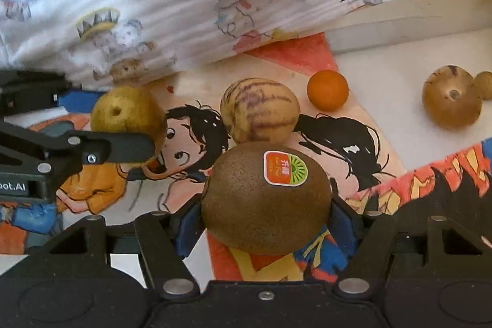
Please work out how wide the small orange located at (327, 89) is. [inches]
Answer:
around 1.3 inches
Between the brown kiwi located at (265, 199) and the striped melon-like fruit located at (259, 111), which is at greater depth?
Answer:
the striped melon-like fruit
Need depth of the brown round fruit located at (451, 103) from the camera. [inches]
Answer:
around 7.4 inches
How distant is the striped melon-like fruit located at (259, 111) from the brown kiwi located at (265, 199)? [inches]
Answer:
around 3.3 inches
